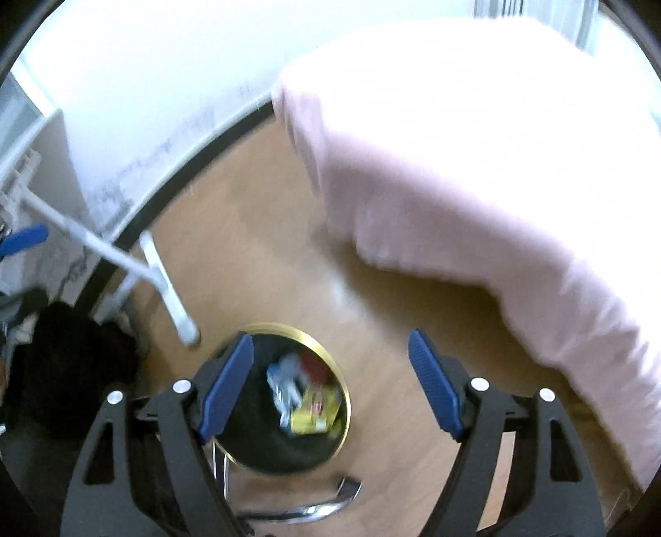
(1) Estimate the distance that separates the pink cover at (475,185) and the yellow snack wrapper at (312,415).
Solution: Approximately 48.4 centimeters
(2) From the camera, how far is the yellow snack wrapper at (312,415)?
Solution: Approximately 45.8 centimeters
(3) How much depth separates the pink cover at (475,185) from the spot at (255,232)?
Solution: Approximately 54.0 centimeters
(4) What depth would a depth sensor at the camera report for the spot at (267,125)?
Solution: Approximately 94.3 centimeters
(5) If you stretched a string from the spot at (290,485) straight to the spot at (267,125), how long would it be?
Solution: Approximately 128.5 centimeters
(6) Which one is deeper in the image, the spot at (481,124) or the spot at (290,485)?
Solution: The spot at (290,485)
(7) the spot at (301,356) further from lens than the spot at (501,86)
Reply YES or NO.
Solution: YES
